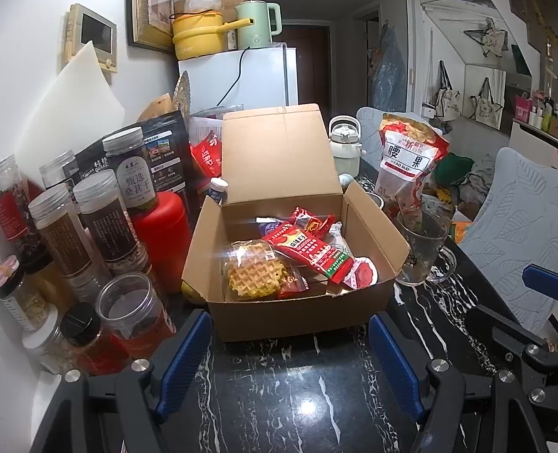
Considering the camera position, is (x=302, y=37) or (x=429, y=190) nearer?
(x=429, y=190)

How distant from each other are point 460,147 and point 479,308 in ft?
8.444

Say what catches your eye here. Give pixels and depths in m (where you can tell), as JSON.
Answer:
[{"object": "red canister", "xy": [162, 237], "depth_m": 0.347}, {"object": "open cardboard box", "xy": [297, 317], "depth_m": 0.294}, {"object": "glass mug", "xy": [421, 250]}, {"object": "long red packet", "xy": [313, 252], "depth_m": 0.368}, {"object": "wrapped waffle", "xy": [253, 276], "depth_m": 0.367}, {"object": "black marble table", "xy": [288, 399], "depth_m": 0.249}]

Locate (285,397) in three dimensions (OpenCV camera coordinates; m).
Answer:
(0.006, 0.201, 0.252)

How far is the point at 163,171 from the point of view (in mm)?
424

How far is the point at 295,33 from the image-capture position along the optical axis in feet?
9.927

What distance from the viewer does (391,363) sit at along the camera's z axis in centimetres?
8.1

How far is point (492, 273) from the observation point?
55.5cm

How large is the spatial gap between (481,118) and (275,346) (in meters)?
2.669

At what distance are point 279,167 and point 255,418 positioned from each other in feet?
1.421

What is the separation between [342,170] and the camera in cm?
73.3

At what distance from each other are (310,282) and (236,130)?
0.372 metres

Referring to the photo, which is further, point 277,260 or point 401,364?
point 277,260

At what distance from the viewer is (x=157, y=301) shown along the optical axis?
0.279m

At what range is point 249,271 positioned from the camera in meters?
0.369

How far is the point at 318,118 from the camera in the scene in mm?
553

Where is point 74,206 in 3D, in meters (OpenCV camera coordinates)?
(-0.245, -0.029, 0.234)

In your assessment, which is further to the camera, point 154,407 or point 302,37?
point 302,37
